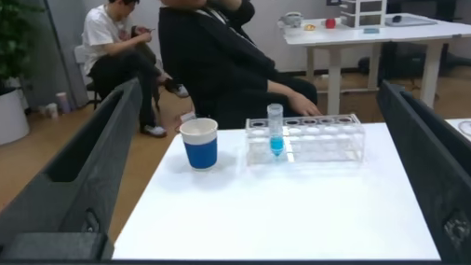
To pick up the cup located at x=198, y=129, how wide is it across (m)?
It's about 0.063 m across.
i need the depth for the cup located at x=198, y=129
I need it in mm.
Depth: 638 mm.
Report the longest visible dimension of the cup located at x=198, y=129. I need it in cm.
That's around 10.5 cm.
